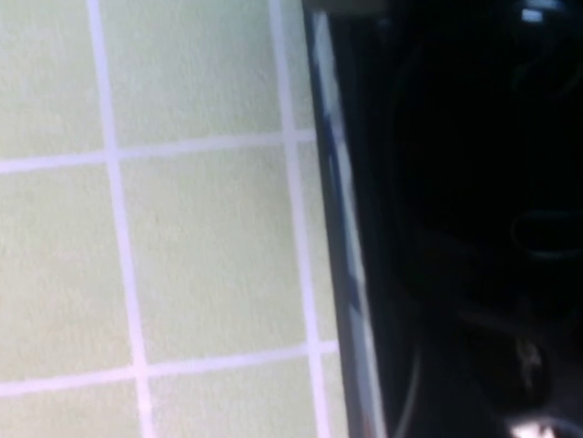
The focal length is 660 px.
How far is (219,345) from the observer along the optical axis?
0.15 metres

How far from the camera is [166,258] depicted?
14.6 cm

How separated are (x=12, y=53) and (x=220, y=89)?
0.147 ft

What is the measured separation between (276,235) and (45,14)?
0.224 ft

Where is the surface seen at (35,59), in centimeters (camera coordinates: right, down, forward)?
(-5.5, -3.4, 14.5)

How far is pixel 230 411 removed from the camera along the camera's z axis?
0.480 feet

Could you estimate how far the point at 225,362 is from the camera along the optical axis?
0.15 m

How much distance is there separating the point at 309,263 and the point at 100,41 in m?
0.07

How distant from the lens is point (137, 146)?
145 mm

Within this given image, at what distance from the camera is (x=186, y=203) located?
146 millimetres

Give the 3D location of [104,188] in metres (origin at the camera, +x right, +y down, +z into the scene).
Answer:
(-0.041, -0.007, 0.145)

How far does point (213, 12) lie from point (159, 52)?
0.01m

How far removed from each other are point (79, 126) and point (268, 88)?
4.2cm

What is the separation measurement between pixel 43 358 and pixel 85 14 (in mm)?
75

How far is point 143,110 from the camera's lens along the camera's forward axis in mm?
145

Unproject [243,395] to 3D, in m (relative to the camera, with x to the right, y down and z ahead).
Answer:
(-0.011, 0.039, 0.146)

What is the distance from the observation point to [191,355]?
0.479ft

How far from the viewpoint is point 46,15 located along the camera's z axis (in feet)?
0.47
